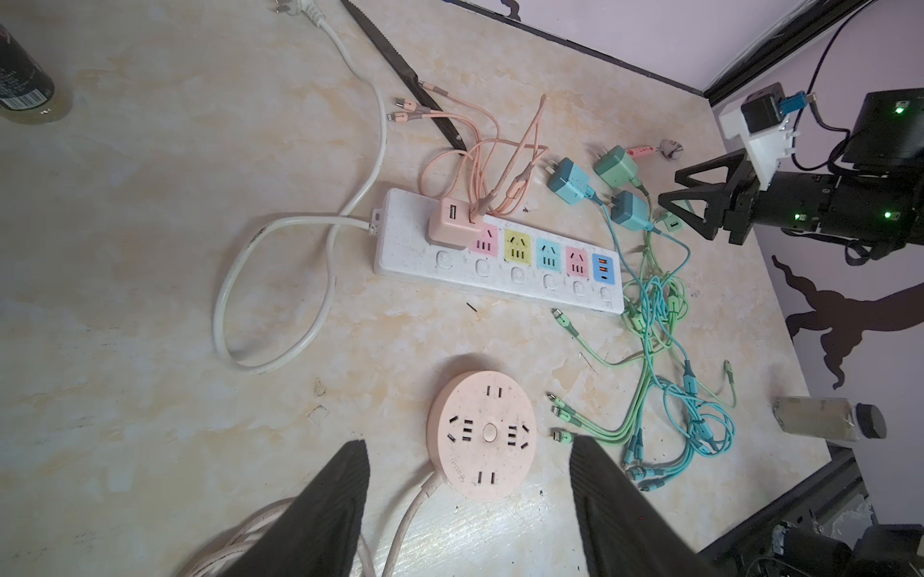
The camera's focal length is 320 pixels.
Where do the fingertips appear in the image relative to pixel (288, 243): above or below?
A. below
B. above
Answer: A
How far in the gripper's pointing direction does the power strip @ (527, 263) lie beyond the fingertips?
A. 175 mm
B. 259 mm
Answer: B
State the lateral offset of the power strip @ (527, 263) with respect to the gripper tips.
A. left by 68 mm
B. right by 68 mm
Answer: B
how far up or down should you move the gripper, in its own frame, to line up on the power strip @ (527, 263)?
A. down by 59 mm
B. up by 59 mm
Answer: A
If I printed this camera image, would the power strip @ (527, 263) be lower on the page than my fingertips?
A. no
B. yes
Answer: A
